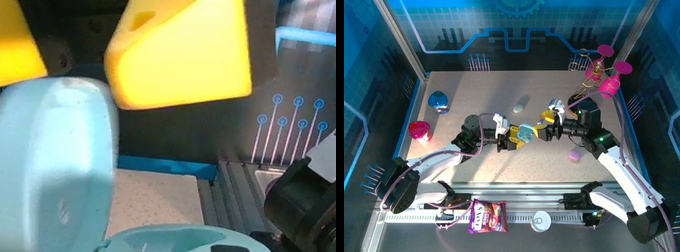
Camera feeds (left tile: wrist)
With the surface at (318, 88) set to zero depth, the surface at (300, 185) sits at -29.7 cm.
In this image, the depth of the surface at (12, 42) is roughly 16.5 cm.
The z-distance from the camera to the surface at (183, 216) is 56.3 cm.
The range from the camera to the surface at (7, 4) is 16.2 cm.
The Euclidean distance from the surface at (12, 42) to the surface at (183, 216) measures 43.7 cm.
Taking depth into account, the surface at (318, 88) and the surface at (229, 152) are 18.3 cm apart.
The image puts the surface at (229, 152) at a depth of 73.1 cm.
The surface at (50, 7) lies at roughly 18.5 cm from the camera.
